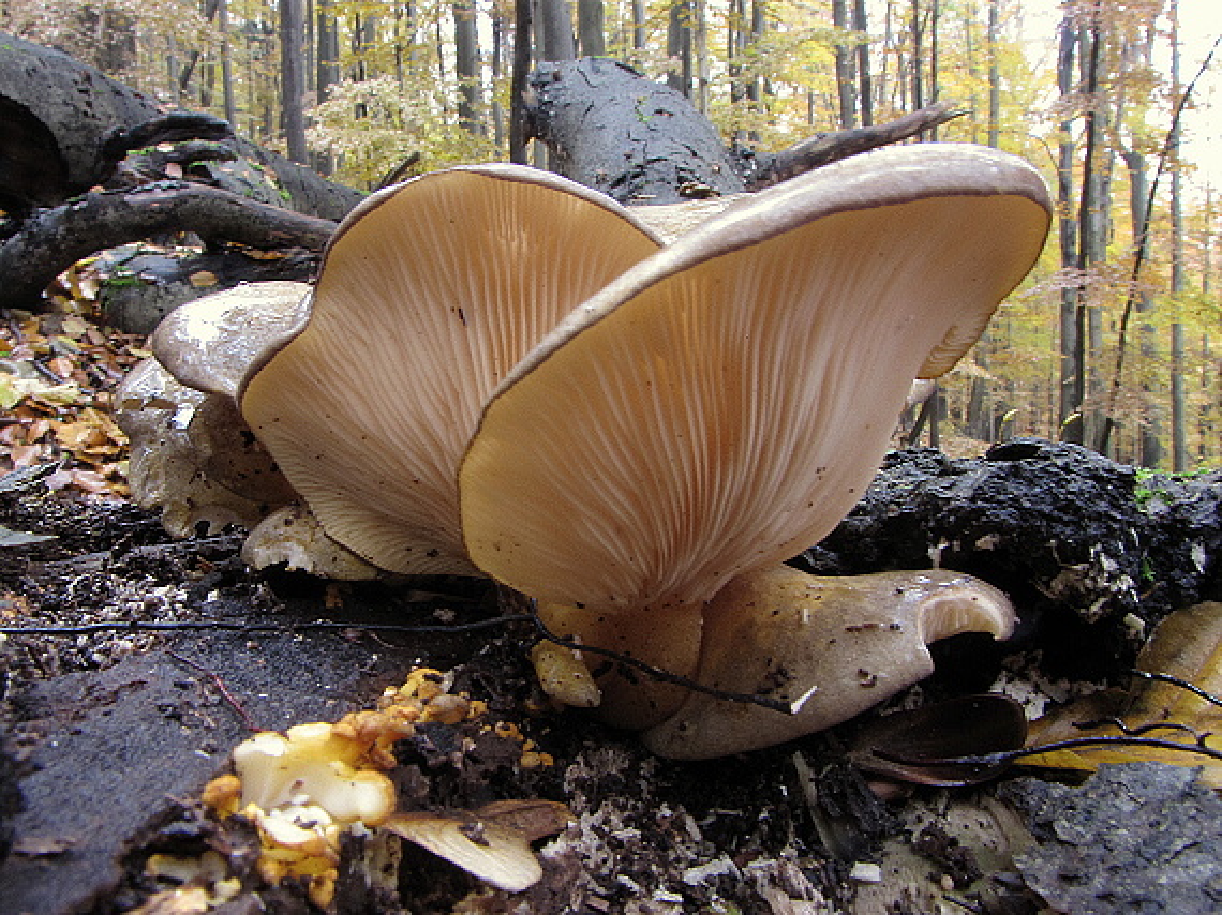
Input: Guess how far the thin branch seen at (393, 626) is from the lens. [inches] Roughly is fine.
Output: 8 in
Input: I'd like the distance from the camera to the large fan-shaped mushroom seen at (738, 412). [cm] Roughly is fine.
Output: 15 cm
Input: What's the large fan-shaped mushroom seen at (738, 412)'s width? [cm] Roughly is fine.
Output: 10 cm
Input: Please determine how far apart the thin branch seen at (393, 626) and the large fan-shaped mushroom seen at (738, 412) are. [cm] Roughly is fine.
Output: 8 cm
